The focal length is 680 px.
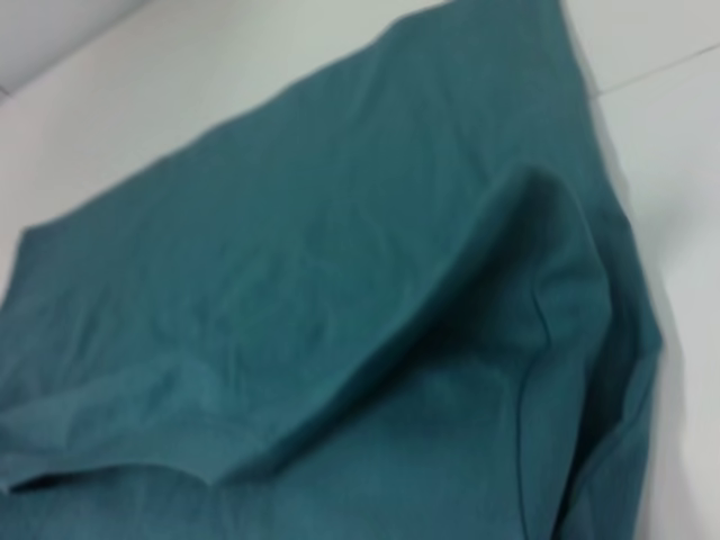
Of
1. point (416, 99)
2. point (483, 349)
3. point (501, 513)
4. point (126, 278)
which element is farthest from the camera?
point (126, 278)

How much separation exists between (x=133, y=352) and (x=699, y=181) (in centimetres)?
34.5

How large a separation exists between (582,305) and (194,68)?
57.4 cm

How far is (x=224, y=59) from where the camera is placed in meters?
0.69

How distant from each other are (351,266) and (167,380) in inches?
5.20

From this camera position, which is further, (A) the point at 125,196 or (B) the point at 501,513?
(A) the point at 125,196

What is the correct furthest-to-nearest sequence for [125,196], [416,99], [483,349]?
1. [125,196]
2. [416,99]
3. [483,349]

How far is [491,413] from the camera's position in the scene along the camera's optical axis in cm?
27.0

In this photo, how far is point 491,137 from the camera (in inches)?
14.89

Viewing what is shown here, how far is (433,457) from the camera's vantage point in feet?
0.89

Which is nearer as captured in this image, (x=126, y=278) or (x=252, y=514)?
(x=252, y=514)

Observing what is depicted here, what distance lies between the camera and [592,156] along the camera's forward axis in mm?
326

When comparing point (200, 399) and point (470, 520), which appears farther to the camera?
point (200, 399)

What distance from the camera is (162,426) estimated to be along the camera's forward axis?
14.94 inches

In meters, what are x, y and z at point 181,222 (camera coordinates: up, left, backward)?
(0.039, 0.142, -0.526)

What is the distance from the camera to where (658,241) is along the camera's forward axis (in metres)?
0.28

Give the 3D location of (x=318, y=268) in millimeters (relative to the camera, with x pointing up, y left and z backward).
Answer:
(2, 27, -392)

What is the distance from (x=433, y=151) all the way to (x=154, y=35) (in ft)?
2.03

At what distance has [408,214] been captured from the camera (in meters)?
0.38

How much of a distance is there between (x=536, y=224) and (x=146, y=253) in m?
0.33

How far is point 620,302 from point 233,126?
40.4 centimetres

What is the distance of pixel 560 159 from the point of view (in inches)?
13.27

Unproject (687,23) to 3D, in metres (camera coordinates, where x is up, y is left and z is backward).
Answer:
(0.127, -0.163, -0.349)
